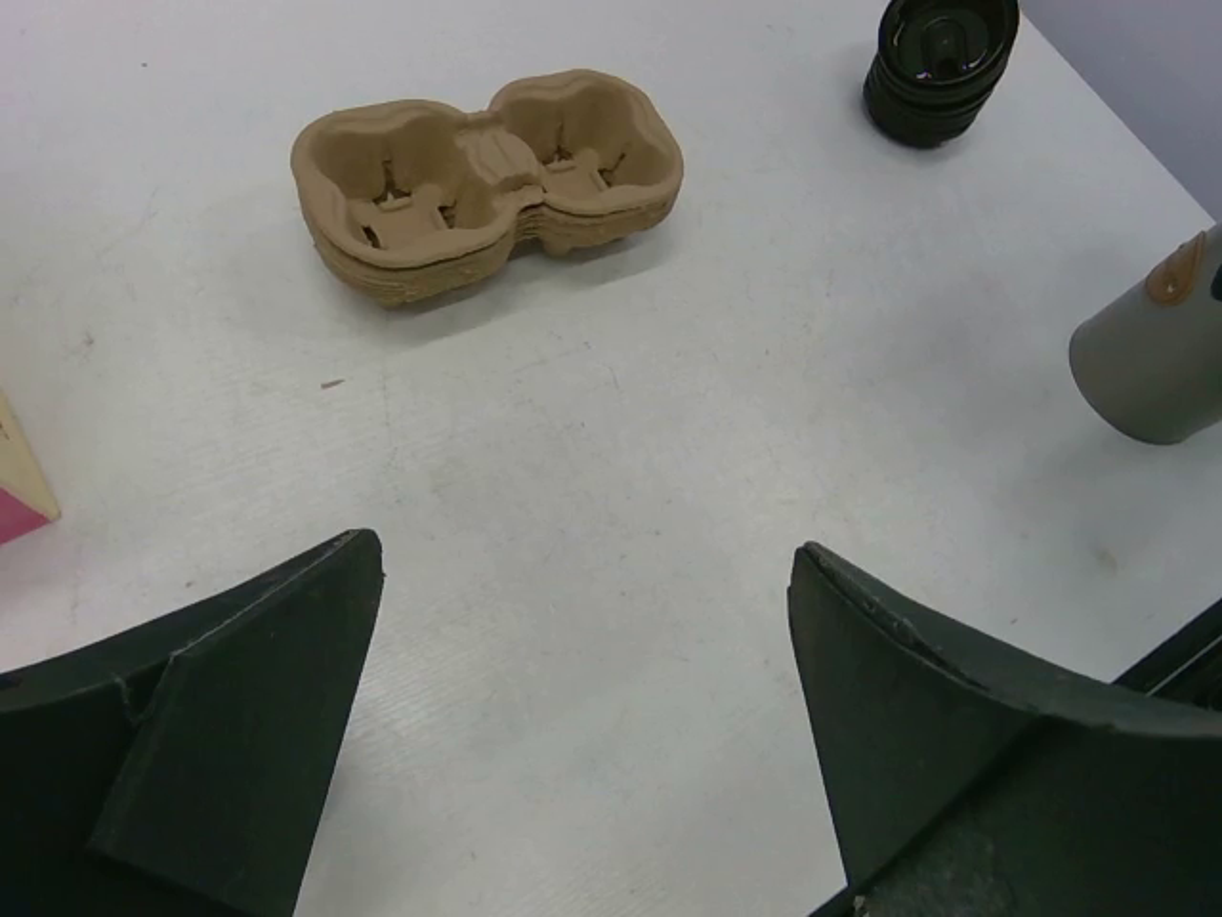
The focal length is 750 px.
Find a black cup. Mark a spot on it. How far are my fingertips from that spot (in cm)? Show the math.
Where the fingertips would meet: pixel (581, 553), depth ≈ 14.9 cm
Black cup: pixel (944, 48), depth ≈ 52.8 cm
Forward = object depth - fingertip depth = 52.8 - 14.9 = 37.9 cm
Right of the fingertips ≈ 24.5 cm
Down from the fingertips ≈ -31.4 cm
Straight-line distance = √(forward² + right² + down²) = √(37.9² + 24.5² + (-31.4)²) = 55.0 cm
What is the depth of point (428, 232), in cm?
42.6
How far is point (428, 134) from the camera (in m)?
0.413
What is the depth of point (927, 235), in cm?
54.8
